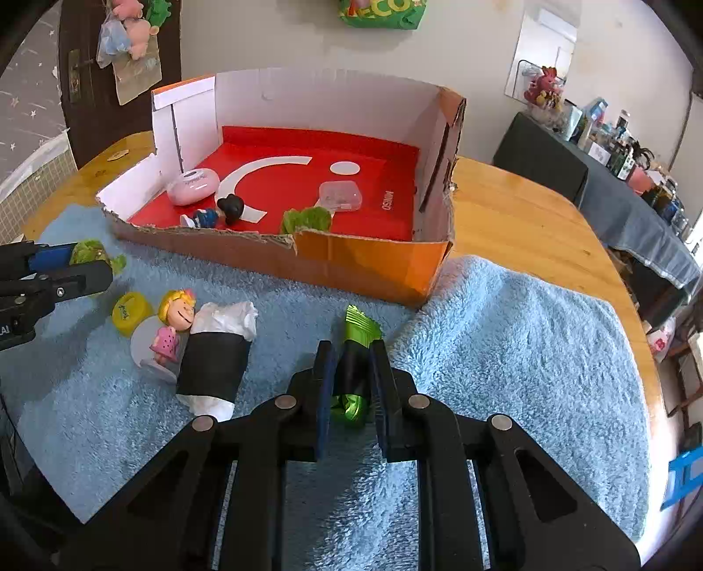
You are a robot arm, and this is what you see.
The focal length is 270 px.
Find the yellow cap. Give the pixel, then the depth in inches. <130, 310>, 5.1 inches
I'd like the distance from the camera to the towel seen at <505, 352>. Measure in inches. 5.4
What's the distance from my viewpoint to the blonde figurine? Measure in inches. 4.5
